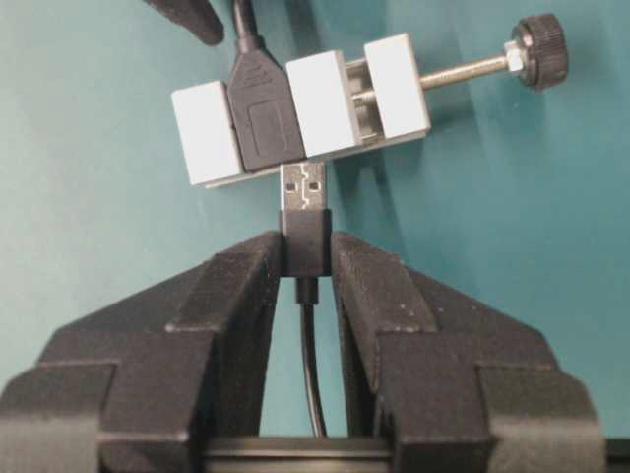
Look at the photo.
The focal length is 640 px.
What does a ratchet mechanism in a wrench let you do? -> It lets you keep turning a fastener in one direction without taking the wrench off to reposition it.
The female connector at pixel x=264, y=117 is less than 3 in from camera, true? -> Nope.
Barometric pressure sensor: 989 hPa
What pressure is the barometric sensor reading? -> The barometric sensor reads 989 hPa.
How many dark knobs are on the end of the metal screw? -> There is one dark knob on the end of the screw.
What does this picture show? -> A black gripper holds a USB plug at a black socket that is clamped between white blocks on a teal surface.
